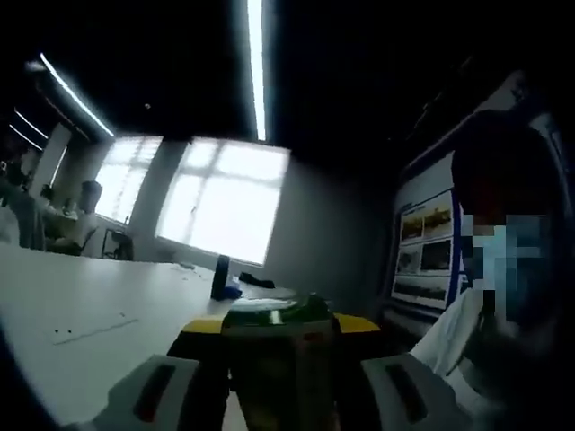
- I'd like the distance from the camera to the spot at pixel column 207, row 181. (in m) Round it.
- 2.6 meters.
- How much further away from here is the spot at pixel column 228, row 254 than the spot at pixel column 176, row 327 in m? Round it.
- 2.0 meters.
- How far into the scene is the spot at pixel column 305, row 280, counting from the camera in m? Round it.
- 2.3 meters.
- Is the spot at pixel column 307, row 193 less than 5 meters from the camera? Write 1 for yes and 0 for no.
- 1
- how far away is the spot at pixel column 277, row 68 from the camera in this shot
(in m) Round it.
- 1.6 meters.
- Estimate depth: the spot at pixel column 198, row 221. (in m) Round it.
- 2.5 meters.
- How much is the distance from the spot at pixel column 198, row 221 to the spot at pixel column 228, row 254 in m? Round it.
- 0.7 meters.
